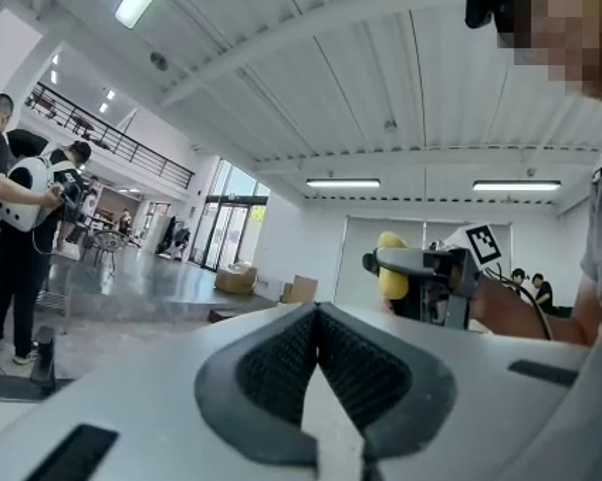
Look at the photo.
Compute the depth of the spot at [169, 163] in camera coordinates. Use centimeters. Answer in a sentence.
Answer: The spot at [169, 163] appears at a camera distance of 688.1 centimeters.
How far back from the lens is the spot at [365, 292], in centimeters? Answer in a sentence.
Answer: The range from the camera to the spot at [365, 292] is 443.8 centimeters.
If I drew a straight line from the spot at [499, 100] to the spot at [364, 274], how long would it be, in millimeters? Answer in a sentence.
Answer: distance from the spot at [499, 100] to the spot at [364, 274] is roughly 3848 millimeters
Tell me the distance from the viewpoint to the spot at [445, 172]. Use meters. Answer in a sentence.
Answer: From where the picture was taken, the spot at [445, 172] is about 2.709 meters away.
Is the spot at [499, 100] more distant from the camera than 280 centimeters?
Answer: No.
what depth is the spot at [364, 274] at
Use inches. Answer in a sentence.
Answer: The range from the camera to the spot at [364, 274] is 177.4 inches.
